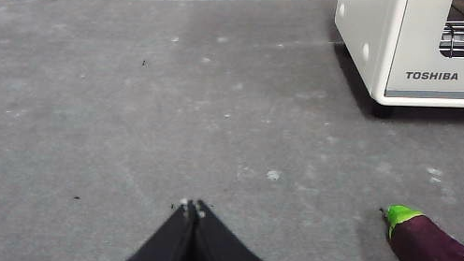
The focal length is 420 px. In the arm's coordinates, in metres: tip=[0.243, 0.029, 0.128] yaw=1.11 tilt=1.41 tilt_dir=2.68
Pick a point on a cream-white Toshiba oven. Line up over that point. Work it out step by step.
Cream-white Toshiba oven: at (412, 8)
Going straight down, the gripper lands: below the image
Offset right in the image ≈ 0.166 m
Offset up in the image ≈ 0.233 m
Image right, in the arm's axes = (cos(yaw), sin(yaw)) = (cos(1.11), sin(1.11)) = (0.445, 0.896)
Image up, in the arm's axes = (-sin(yaw), cos(yaw)) = (-0.896, 0.445)
Move = offset right × image right + offset up × image up = 0.166 × (0.445, 0.896) + 0.233 × (-0.896, 0.445) = (-0.135, 0.252) m
Target = tip + move = (0.243, 0.029) + (-0.135, 0.252) = (0.108, 0.281) m
Distance to move = √((-0.135)² + 0.252²) = 0.286 m
Already lined up (within 0.02 m)? 0.286 ≥ 0.02, so no
